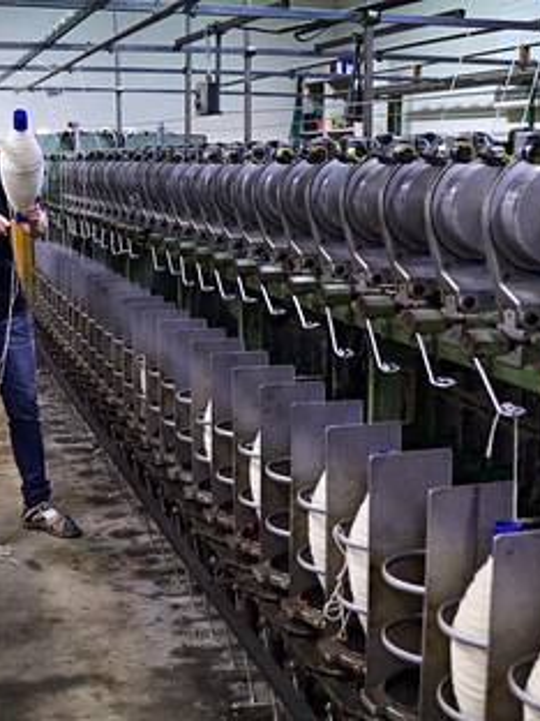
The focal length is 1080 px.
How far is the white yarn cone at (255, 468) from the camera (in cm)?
221.5
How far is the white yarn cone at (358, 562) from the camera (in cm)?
174.2
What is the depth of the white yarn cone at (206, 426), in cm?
253.1
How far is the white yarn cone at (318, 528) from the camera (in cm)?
192.5
